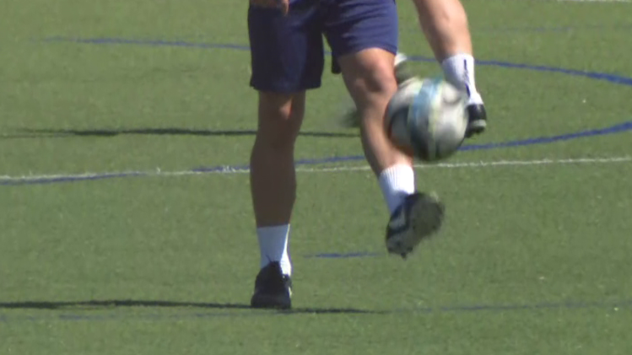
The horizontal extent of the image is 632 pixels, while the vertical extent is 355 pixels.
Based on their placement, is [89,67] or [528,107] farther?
[89,67]

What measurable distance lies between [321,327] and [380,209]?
5197 mm

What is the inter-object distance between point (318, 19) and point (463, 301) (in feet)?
3.73

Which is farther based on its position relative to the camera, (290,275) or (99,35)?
(99,35)

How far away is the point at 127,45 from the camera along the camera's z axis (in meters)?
35.3

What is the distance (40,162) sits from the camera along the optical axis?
76.3 ft

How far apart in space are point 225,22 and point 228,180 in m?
16.8

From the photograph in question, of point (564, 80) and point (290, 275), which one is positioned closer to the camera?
point (290, 275)

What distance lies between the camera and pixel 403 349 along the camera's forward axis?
14030mm

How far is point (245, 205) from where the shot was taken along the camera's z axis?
2025 cm

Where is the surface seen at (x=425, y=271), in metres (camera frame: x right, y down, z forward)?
(0.41, 0.36, 16.78)

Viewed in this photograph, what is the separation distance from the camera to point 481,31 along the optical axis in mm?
36835

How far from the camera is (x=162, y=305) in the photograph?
15.7m

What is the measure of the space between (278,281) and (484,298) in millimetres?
728

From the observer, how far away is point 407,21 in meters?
38.9

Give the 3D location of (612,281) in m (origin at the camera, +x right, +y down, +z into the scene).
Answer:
(1.08, 0.38, 16.24)

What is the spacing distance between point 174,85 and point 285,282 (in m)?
14.4

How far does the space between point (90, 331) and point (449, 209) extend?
5.14 meters

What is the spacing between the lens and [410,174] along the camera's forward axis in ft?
50.0

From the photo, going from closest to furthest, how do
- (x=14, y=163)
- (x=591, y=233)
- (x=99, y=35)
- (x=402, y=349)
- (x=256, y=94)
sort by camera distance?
(x=402, y=349) < (x=591, y=233) < (x=14, y=163) < (x=256, y=94) < (x=99, y=35)

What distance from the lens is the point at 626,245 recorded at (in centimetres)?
1773

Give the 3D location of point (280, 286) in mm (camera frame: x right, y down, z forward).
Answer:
(-124, 380, 15572)

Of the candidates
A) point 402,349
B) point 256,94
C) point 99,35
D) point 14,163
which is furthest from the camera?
point 99,35
